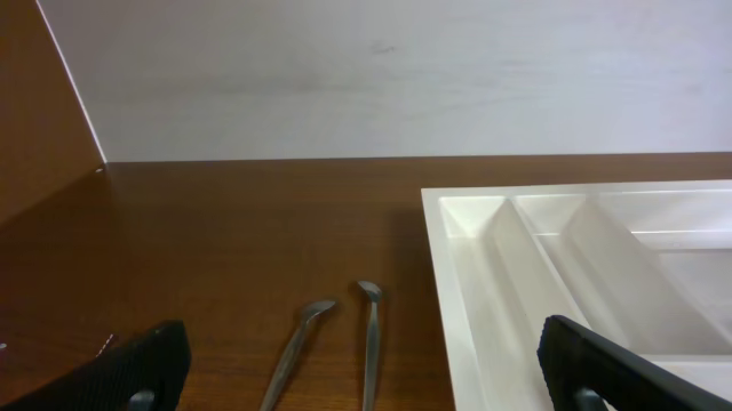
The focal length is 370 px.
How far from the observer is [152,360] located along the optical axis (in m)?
0.080

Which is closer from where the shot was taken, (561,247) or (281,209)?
(561,247)

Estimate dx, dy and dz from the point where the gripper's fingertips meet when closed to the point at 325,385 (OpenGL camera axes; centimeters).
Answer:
(-3.0, -9.7, -17.5)

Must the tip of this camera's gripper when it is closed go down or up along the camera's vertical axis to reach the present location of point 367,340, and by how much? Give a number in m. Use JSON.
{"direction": "down", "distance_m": 0.076}

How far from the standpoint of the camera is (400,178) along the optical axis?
562 millimetres

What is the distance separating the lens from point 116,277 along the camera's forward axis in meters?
0.393

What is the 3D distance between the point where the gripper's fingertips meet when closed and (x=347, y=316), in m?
0.241

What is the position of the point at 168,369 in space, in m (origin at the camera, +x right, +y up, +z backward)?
(-0.047, -0.038, -0.086)

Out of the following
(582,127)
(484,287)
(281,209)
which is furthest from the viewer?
(582,127)

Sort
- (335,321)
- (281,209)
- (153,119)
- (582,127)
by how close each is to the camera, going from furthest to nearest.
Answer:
(153,119), (582,127), (281,209), (335,321)

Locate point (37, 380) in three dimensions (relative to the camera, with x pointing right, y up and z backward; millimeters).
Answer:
(-259, -137, -288)

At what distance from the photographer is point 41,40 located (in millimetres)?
566

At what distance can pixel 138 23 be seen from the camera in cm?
56.4

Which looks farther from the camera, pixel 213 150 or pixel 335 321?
pixel 213 150

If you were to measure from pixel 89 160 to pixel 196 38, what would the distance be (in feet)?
0.987

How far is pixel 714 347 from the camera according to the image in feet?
0.758

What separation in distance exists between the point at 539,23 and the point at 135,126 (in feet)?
2.200

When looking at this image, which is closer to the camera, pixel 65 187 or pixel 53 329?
pixel 53 329

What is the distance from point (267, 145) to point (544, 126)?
18.03 inches

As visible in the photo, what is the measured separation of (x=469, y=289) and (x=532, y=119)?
0.358m

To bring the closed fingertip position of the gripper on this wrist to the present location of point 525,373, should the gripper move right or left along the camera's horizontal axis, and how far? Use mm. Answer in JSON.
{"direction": "right", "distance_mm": 115}

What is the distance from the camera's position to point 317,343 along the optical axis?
304 millimetres

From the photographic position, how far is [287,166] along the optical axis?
625 mm

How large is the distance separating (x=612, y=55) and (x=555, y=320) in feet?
1.928

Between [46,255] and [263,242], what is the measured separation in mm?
261

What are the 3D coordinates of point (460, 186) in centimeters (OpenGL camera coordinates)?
(13.2, 2.8, -52.8)

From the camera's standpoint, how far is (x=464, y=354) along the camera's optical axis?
0.671 ft
